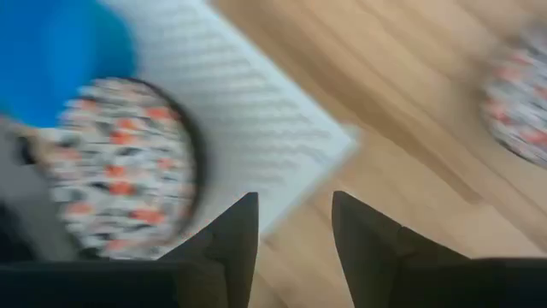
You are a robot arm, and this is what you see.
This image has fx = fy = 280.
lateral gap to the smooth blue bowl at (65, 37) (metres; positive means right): -0.197
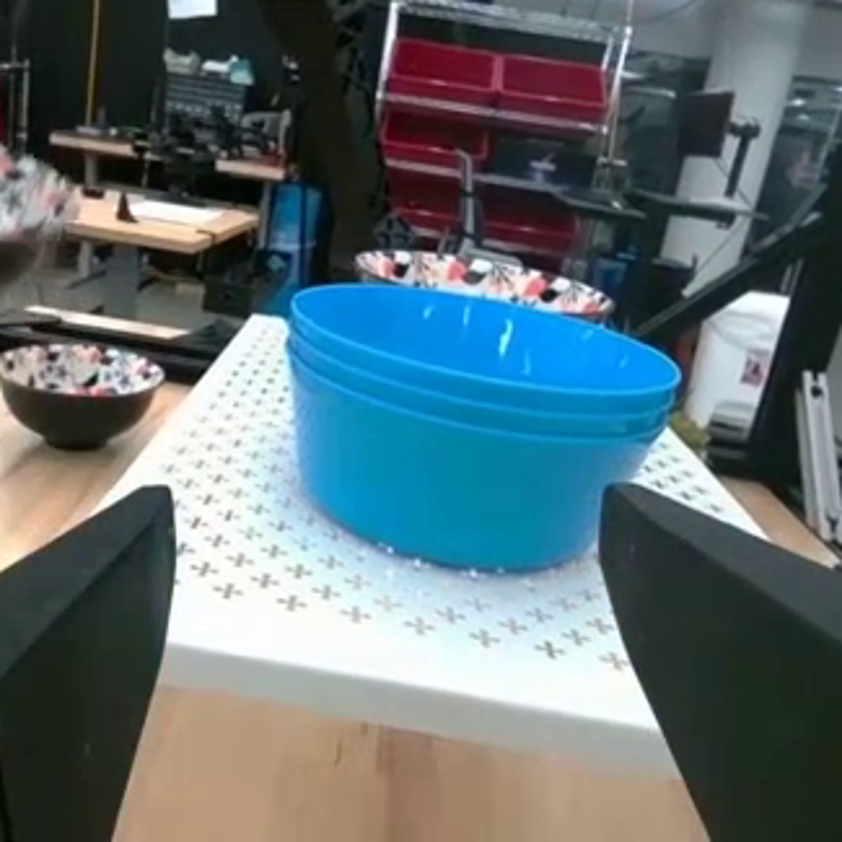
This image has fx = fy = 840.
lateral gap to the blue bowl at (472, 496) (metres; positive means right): 0.030
